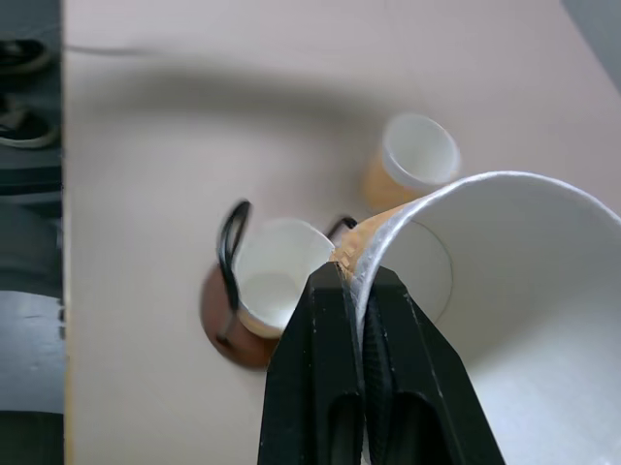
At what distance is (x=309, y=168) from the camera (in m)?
0.393

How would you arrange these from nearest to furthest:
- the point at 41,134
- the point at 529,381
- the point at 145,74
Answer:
the point at 529,381, the point at 145,74, the point at 41,134

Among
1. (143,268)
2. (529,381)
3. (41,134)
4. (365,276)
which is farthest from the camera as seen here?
(41,134)

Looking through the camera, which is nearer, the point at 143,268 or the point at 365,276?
the point at 365,276

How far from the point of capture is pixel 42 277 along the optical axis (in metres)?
0.445

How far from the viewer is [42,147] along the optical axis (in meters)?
1.055

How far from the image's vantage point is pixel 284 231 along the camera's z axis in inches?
10.58

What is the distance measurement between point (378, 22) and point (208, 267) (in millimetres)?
409

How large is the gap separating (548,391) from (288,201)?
28.6cm

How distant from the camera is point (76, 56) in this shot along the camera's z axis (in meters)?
0.373

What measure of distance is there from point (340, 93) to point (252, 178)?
0.528 feet

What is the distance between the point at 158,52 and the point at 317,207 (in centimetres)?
23.7

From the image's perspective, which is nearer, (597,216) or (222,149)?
(597,216)

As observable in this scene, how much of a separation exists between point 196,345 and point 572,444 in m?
0.256

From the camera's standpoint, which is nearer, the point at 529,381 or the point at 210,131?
the point at 529,381

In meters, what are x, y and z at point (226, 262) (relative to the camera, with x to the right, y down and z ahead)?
(-0.044, 0.016, 0.214)

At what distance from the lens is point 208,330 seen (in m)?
0.304

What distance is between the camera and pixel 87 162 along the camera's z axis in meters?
0.336

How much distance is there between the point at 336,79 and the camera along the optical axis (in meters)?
0.452

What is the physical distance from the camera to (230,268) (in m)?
0.217

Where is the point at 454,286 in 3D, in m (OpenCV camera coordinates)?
(0.057, 0.020, 0.145)

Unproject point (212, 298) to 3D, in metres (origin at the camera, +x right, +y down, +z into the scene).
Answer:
(-0.076, 0.054, 0.313)

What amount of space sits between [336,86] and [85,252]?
1.039ft
